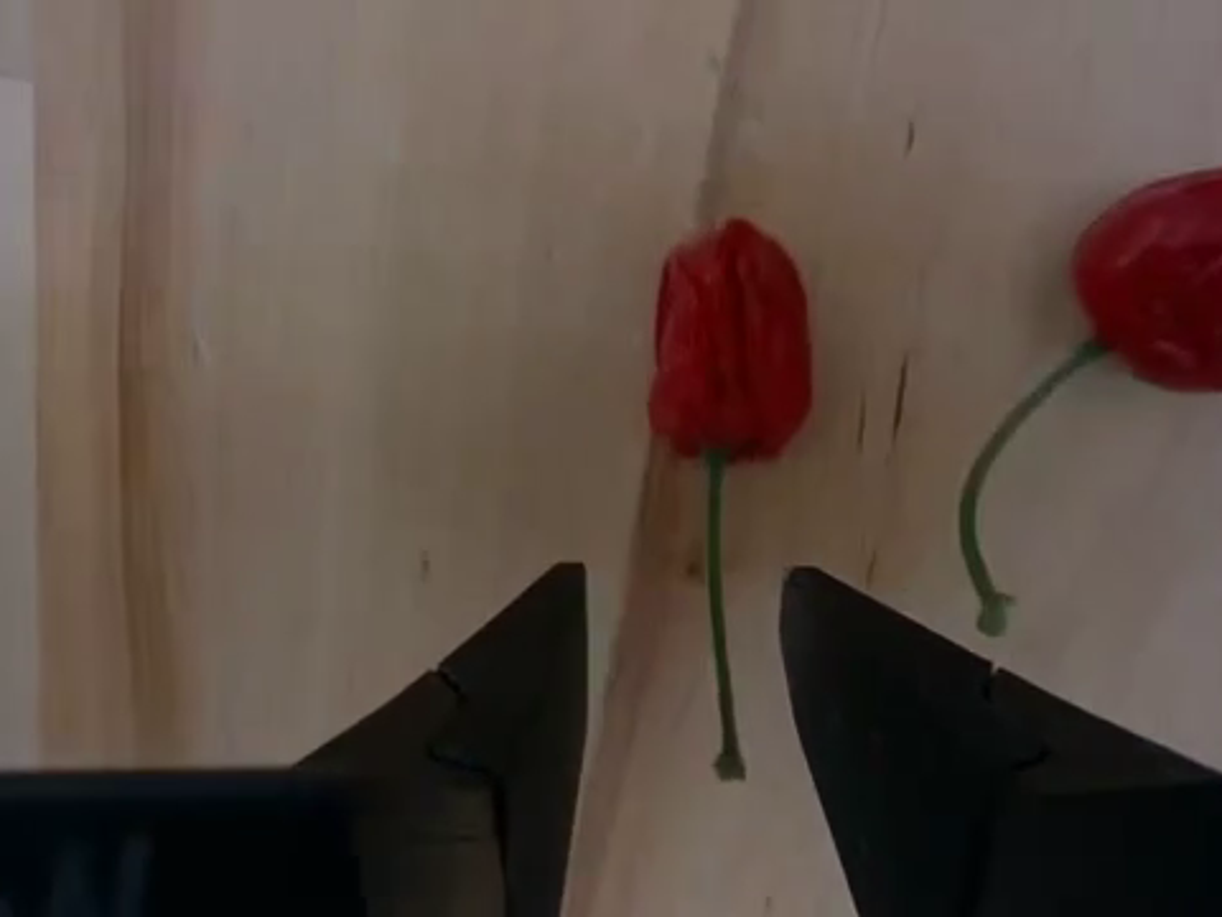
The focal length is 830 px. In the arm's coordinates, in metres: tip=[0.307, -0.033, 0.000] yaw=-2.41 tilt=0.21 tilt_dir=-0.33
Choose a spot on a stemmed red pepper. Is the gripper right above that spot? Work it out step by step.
Stemmed red pepper: pixel (731, 342)
Spot straight below the gripper: (686, 586)
Gap right in the picture: about 0.005 m
Gap up in the picture: about 0.036 m
Picture right, in the arm's axes = (cos(yaw), sin(yaw)) = (cos(-2.41), sin(-2.41)) = (-0.744, -0.668)
Picture up, in the arm's axes = (-sin(yaw), cos(yaw)) = (0.668, -0.744)
Move = gap right * picture right + gap up * picture up = 0.005 * (-0.744, -0.668) + 0.036 * (0.668, -0.744) = (0.020, -0.030) m
Target = tip + move = (0.307, -0.033) + (0.020, -0.030) = (0.327, -0.063) m
Length of the move = sqrt(0.020^2 + (-0.030)^2) = 0.036 m
Lined up (within 0.02 m)? 0.036 >= 0.02, so no
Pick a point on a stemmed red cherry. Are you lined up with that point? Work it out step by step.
Stemmed red cherry: pixel (1220, 276)
Spot straight below the gripper: (686, 586)
Gap right in the picture: about 0.057 m
Gap up in the picture: about 0.043 m
Picture right, in the arm's axes = (cos(yaw), sin(yaw)) = (cos(-2.41), sin(-2.41)) = (-0.744, -0.668)
Picture up, in the arm's axes = (-sin(yaw), cos(yaw)) = (0.668, -0.744)
Move = gap right * picture right + gap up * picture up = 0.057 * (-0.744, -0.668) + 0.043 * (0.668, -0.744) = (-0.014, -0.070) m
Target = tip + move = (0.307, -0.033) + (-0.014, -0.070) = (0.293, -0.103) m
Length of the move = sqrt((-0.014)^2 + (-0.070)^2) = 0.071 m
Lined up (within 0.02 m)? 0.071 >= 0.02, so no
